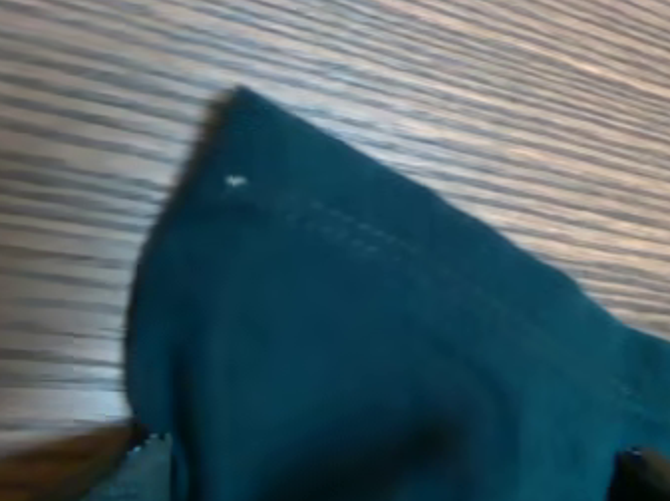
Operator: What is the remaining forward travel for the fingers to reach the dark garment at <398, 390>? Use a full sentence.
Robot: The fingertips would come level with the dark garment at <398, 390> after a forward move of 0.8 inches.
